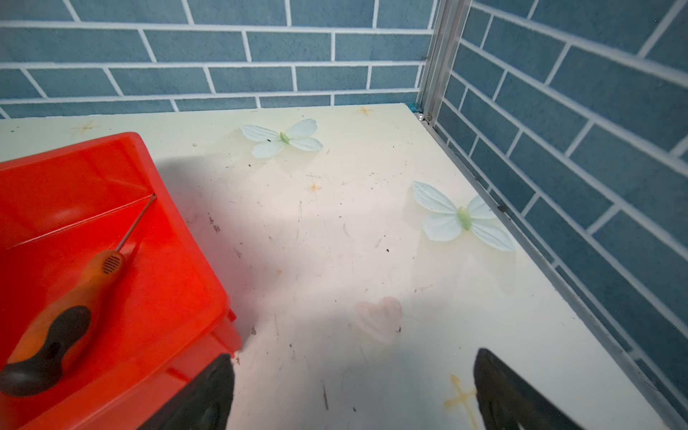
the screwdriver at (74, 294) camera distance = 5.8 inches
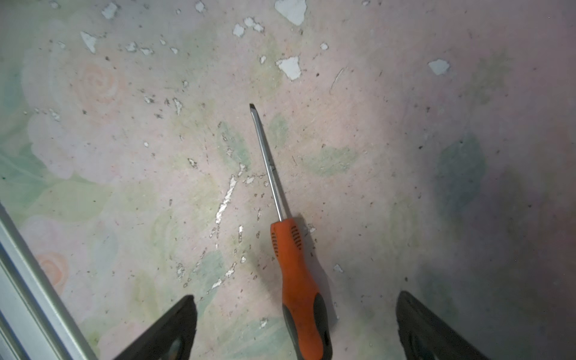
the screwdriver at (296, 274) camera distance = 4.7 inches
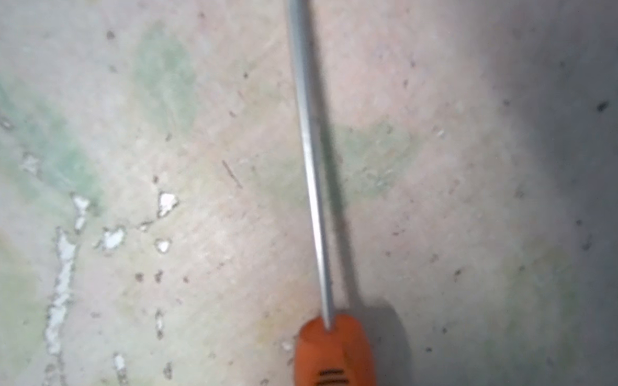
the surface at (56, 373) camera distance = 3.9 inches
